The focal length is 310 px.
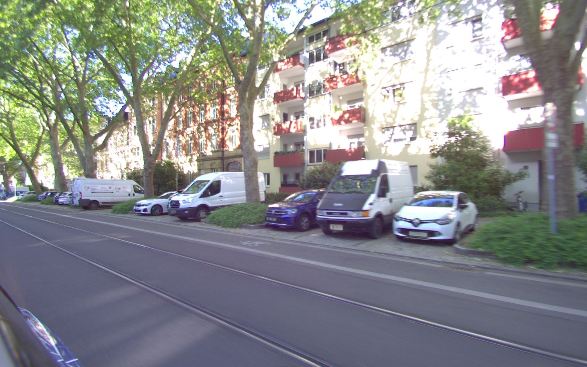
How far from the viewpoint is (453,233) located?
806 centimetres

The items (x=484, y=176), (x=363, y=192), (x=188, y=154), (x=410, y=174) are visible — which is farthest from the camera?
(x=188, y=154)

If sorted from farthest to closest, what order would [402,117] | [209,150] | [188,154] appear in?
[188,154]
[209,150]
[402,117]

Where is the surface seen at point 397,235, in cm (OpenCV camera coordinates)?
(326, 154, 916)

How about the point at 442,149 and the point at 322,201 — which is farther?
the point at 442,149

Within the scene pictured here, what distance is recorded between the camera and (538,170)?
15.9m

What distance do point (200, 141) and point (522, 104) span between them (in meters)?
30.4

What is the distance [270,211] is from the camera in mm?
11483

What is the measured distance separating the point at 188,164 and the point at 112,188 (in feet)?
41.7

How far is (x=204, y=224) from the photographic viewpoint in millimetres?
13634

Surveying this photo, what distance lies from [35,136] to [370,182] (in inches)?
2478

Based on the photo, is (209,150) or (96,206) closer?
(96,206)

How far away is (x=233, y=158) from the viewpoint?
32.1m

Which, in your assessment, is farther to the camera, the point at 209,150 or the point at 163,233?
the point at 209,150

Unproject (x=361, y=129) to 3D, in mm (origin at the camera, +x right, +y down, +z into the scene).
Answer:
(5682, -4004, 23823)

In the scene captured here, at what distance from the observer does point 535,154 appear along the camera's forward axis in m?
16.0

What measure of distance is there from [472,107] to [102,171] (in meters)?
61.1

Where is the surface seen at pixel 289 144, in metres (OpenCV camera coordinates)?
(0.02, -3.48, 28.66)

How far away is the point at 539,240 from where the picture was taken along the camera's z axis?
20.8ft

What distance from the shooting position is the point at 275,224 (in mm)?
11200

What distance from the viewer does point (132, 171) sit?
155ft

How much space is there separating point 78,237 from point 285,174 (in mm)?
20125

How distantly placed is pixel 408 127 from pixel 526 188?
24.1ft
